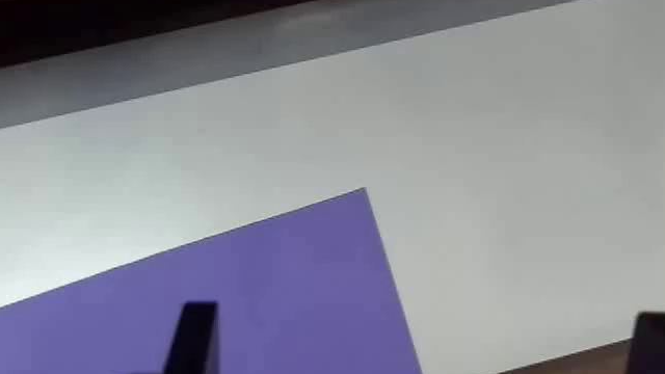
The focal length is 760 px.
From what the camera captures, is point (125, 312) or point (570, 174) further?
point (570, 174)

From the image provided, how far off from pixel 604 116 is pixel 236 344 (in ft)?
0.936

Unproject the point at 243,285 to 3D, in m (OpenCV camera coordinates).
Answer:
(-0.057, 0.063, 0.483)

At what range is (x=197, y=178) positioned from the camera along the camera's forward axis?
18.57 inches

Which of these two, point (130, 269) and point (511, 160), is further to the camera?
point (511, 160)

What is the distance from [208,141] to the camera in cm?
47.1

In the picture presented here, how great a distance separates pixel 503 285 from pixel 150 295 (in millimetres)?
235

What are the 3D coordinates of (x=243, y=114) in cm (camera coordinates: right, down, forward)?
(-5.5, -4.4, 47.4)

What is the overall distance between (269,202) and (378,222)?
73 millimetres

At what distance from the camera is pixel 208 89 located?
468 millimetres

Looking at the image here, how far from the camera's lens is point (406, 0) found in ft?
1.618

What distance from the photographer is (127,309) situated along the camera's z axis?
0.470 meters

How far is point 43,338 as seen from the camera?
0.461 meters

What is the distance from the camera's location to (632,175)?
53.1cm

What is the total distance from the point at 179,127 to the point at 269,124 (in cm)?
5.6

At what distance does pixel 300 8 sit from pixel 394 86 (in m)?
0.076

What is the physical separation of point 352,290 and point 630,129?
0.703 ft

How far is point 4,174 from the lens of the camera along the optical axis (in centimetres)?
44.8

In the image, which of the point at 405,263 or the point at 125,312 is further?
the point at 405,263

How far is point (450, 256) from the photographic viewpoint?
0.510 m

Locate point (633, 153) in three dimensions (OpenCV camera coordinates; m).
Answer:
(0.201, -0.022, 0.529)
